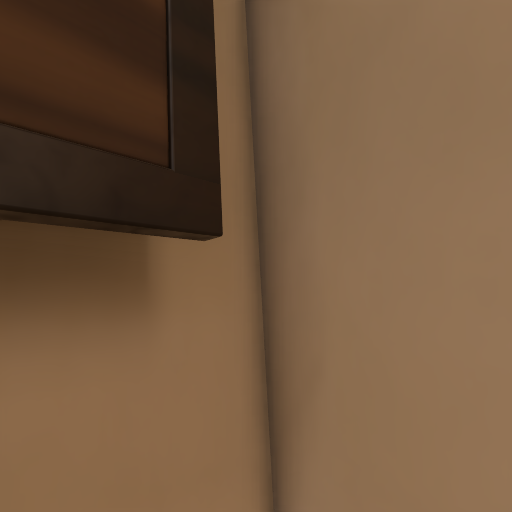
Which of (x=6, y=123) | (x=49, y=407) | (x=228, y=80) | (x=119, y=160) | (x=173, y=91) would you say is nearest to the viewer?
(x=6, y=123)

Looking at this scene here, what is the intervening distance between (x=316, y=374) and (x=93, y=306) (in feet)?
0.651

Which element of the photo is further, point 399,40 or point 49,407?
point 399,40

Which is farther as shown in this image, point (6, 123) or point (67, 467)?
point (67, 467)

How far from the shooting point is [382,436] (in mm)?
251

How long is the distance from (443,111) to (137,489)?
1.163 feet

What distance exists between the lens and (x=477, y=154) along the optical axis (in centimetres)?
21.7

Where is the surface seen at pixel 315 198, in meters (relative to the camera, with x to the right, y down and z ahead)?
(0.057, -0.055, 0.310)

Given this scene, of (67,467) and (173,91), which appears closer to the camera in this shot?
(173,91)

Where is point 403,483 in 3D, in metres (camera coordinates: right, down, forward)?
(0.109, 0.168, 0.238)

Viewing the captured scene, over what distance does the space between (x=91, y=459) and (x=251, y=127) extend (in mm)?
348

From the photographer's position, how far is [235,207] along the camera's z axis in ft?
1.131

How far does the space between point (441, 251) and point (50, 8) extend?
26.3cm

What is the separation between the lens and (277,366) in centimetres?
33.2

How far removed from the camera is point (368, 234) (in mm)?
269

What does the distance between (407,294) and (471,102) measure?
140 millimetres

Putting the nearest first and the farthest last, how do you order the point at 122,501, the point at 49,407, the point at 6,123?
the point at 6,123
the point at 49,407
the point at 122,501

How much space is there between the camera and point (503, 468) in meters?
0.198

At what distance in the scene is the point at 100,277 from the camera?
24.0 cm

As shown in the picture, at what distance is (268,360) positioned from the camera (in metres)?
0.341

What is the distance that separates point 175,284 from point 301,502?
0.771 ft

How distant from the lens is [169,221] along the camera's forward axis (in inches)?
6.80

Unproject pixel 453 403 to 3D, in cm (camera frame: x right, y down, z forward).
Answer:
(13.4, 10.0, 21.8)
